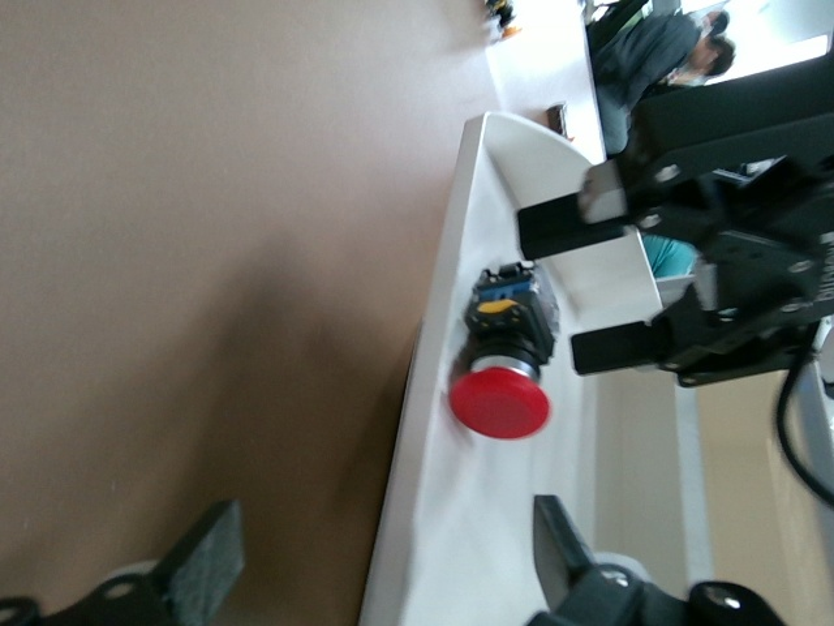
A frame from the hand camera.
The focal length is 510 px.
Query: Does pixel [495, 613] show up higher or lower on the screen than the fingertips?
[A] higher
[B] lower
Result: [B] lower
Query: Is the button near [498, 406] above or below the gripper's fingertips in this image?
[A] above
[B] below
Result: [A] above
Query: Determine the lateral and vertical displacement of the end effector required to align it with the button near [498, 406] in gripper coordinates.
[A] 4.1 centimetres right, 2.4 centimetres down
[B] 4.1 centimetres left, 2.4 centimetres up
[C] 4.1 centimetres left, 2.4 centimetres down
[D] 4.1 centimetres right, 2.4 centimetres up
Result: [D] 4.1 centimetres right, 2.4 centimetres up
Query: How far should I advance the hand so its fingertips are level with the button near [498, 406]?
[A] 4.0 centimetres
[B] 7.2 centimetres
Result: [A] 4.0 centimetres
